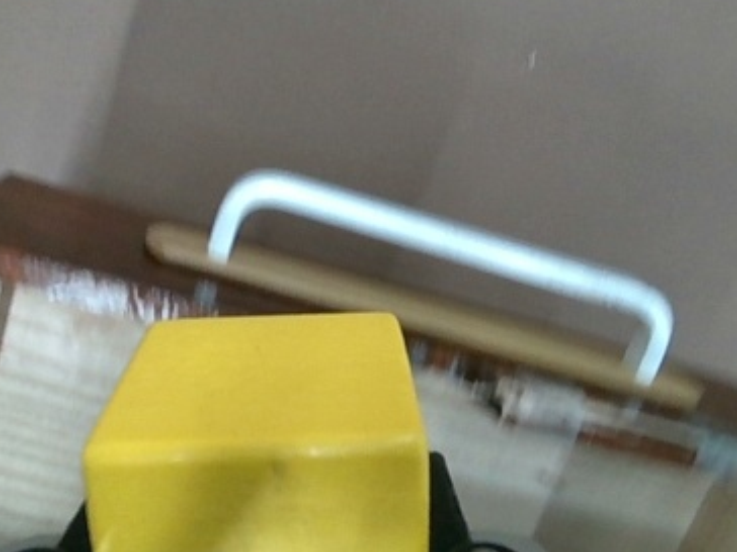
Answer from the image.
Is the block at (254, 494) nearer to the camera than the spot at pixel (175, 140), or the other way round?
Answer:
The block at (254, 494).
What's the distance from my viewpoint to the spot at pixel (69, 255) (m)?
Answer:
0.226 metres.
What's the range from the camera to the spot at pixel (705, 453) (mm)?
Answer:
260 millimetres.
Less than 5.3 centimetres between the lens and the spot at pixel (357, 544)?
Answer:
No.
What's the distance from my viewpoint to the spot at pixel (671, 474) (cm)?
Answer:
34.3 centimetres.
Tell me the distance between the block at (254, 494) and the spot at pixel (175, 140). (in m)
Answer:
0.302 metres.
